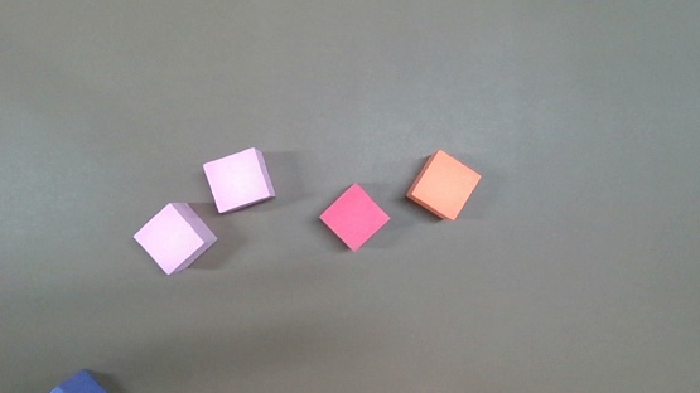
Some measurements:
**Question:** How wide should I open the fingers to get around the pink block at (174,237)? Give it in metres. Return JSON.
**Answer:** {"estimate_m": 0.071}

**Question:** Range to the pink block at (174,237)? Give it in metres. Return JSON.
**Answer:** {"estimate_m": 0.566}

